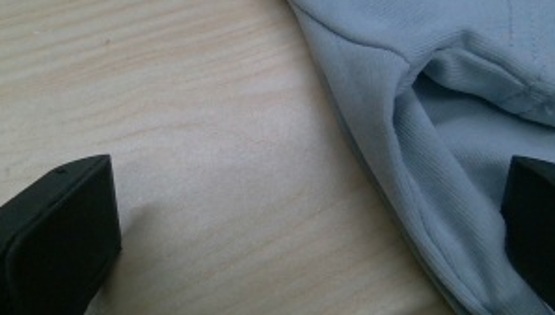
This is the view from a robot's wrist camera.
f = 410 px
For this image, determine the depth of pixel (427, 258). Tell me briefly.
Answer: Roughly 85 mm.
Find the depth of pixel (41, 41). Tell me briefly.
Answer: 123 mm from the camera.
Pixel (537, 261) and pixel (51, 97): which of them is farther from the lens? Answer in a sentence.
Answer: It would be pixel (51, 97).
From the viewpoint of this shot, is pixel (375, 47) under 50 mm away?
Answer: Nope
For this image, determine the depth of pixel (433, 189). Answer in a sentence.
Answer: It's roughly 90 mm from the lens.
What's the z-distance of pixel (69, 41) from the camera? Tell me briefly.
Answer: 123 mm, roughly.
